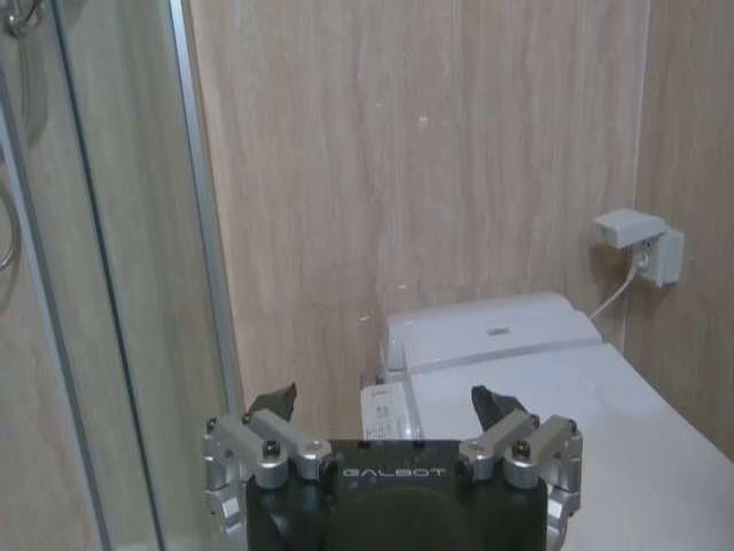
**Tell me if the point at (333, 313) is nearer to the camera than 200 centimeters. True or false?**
True.

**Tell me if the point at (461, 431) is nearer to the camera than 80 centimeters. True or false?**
True.

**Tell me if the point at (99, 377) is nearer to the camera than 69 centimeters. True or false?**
False.

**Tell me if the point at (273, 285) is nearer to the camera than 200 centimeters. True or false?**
True.

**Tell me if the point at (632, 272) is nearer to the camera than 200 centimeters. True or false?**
True.

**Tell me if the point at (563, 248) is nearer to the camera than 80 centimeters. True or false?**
False.

